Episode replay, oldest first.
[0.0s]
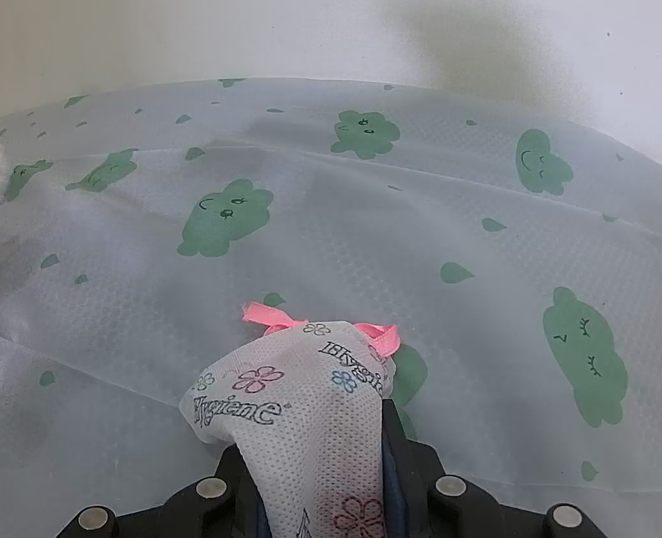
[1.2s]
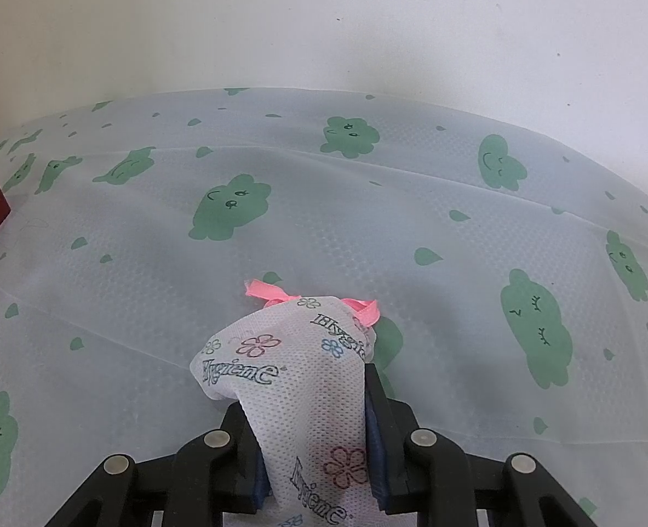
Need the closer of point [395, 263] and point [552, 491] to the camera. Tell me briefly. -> Point [552, 491], I think.
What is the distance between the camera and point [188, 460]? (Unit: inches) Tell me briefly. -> Estimated at 2.5 in.
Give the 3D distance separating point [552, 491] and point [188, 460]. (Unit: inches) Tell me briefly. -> Best guess: 3.3 in.
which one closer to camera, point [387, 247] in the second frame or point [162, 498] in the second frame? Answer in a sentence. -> Point [162, 498] in the second frame is nearer the lens.
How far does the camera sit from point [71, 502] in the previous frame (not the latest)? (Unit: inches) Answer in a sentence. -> The camera is 3.6 in from point [71, 502] in the previous frame (not the latest).
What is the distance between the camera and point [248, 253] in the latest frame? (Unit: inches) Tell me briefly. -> Roughly 6.5 in from the viewpoint.
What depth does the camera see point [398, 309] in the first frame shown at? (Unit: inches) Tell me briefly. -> 5.9 in or so.
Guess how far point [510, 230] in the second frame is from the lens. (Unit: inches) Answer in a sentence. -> I'd estimate 7.2 in.
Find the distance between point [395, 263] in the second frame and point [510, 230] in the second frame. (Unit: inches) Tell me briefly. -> Estimated: 3.3 in.
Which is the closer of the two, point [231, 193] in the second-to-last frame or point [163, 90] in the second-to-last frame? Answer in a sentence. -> Point [231, 193] in the second-to-last frame sits closer.
